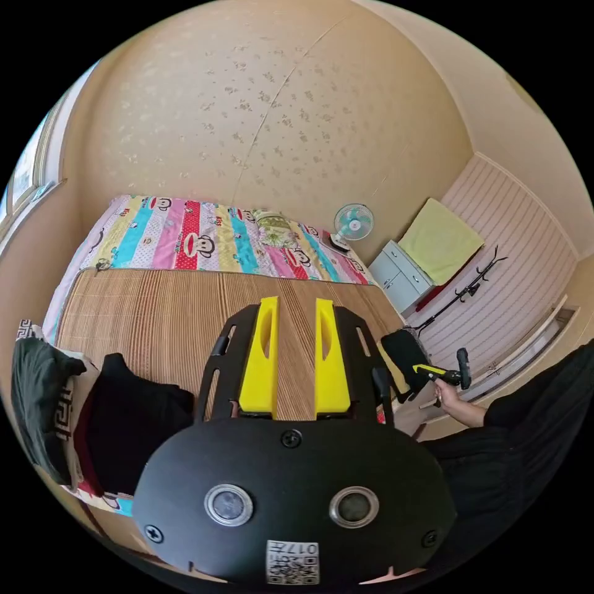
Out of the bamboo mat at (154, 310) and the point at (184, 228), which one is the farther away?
The point at (184, 228)
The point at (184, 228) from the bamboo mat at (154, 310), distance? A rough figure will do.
About 56 cm
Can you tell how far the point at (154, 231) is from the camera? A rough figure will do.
About 70 cm
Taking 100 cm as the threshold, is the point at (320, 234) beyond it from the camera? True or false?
True
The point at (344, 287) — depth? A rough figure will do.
About 118 cm
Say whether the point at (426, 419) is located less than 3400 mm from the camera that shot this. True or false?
True
